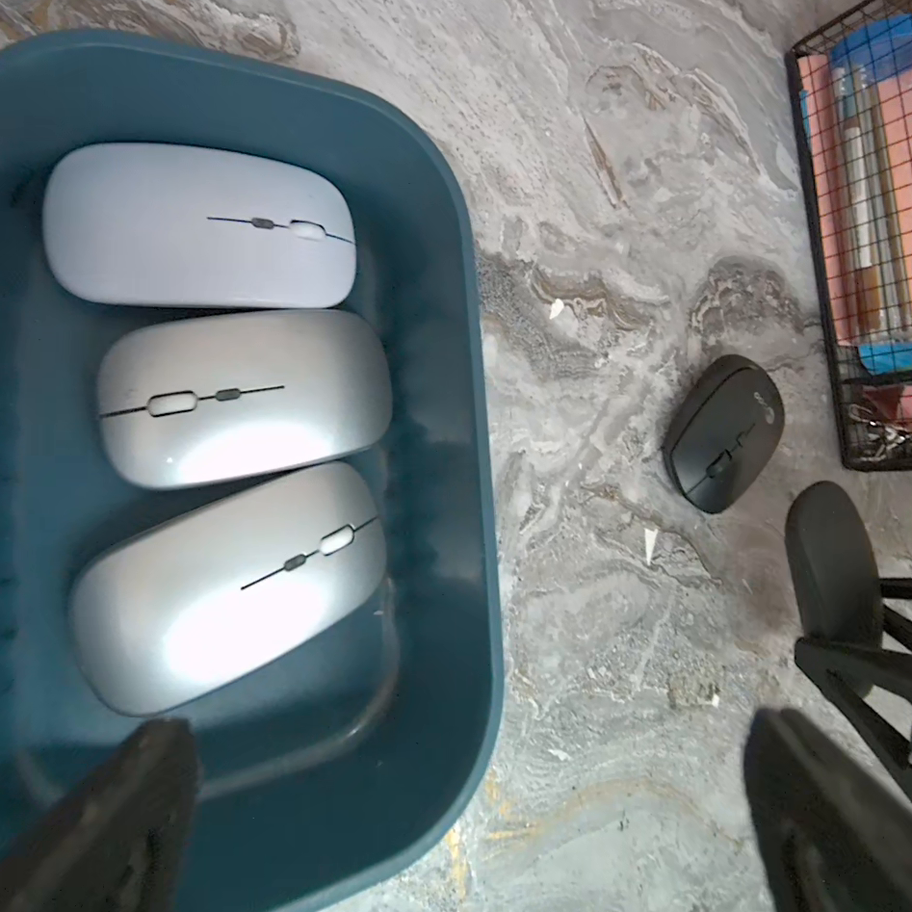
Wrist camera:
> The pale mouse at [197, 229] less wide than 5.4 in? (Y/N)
Y
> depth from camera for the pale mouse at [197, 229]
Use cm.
23.7 cm
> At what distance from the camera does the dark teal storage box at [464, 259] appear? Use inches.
9.7 in
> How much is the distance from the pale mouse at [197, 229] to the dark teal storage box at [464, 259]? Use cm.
9.8 cm
